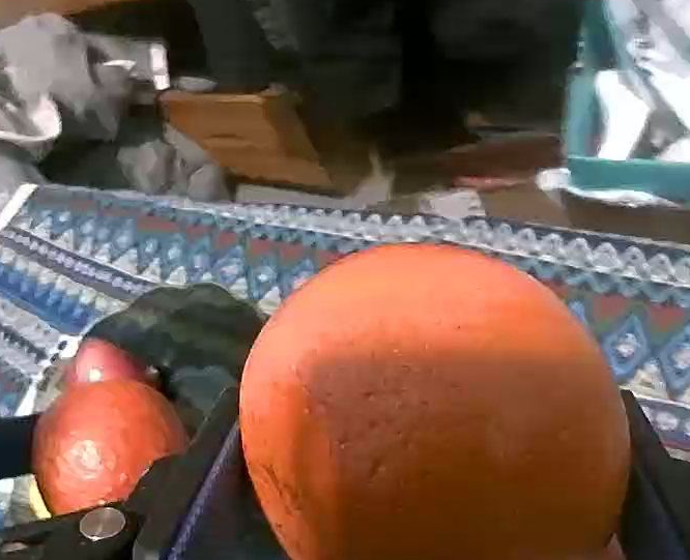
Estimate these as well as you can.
Point (49, 3) is at a depth of 101.6 centimetres.
The distance of point (204, 246) from point (78, 16) is about 78.4 centimetres.
The estimated depth of point (593, 491) from the camera is 7.8 centimetres.
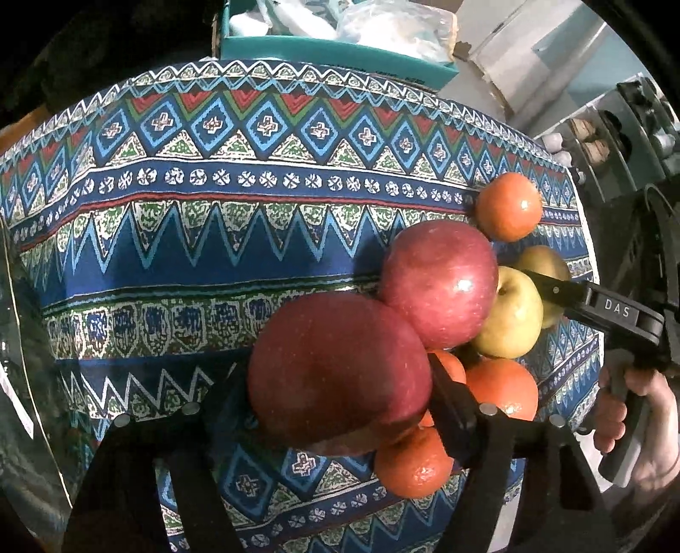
Point (211, 298) is at a depth of 11.6 centimetres.
The distance of point (339, 250) from point (285, 460) is about 12.5 centimetres.
The estimated depth of point (212, 356) from the camera is 11.1 centimetres.
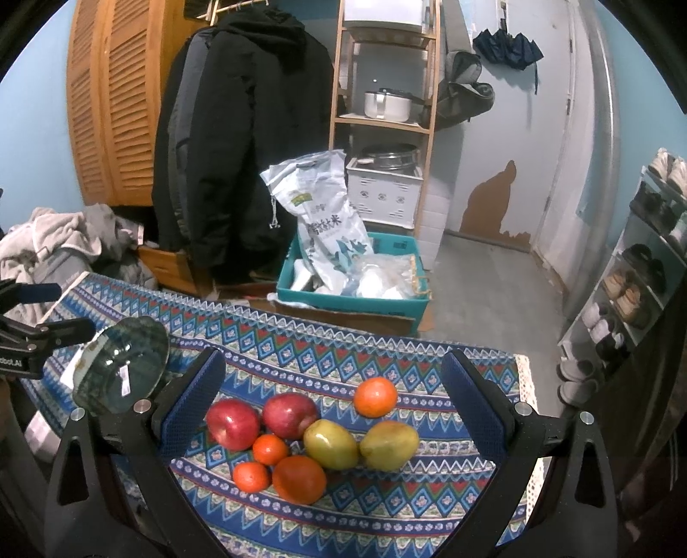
Point (291, 197) is at a depth of 57.4 centimetres.
The distance of point (471, 235) from point (291, 197) is about 141.6 centimetres.
The estimated depth of point (383, 201) from the camera is 75.1 centimetres.
